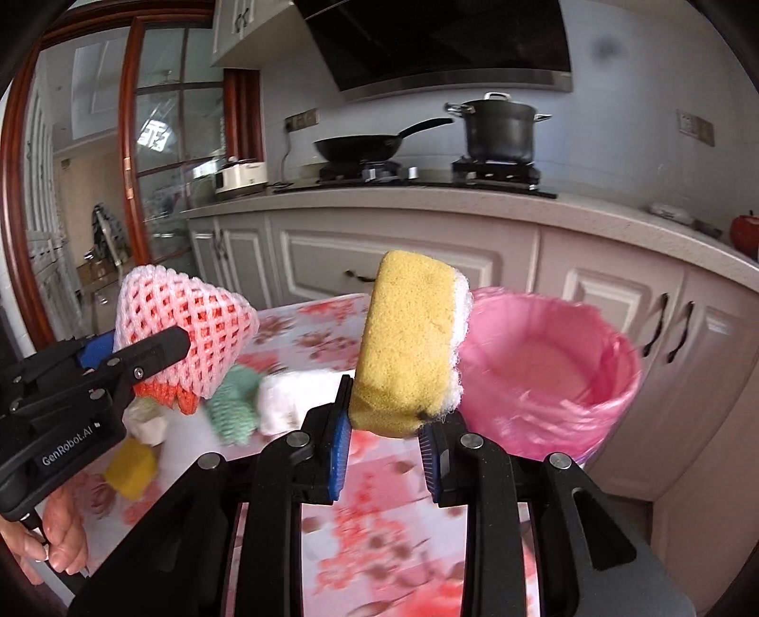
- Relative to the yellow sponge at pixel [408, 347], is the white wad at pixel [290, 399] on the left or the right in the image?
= left
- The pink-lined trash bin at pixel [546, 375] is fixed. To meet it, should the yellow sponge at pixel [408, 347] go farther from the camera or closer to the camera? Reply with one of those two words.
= farther
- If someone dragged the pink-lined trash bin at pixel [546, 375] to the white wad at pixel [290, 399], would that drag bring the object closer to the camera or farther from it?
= closer
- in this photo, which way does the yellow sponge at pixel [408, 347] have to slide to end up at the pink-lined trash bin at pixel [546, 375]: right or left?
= right
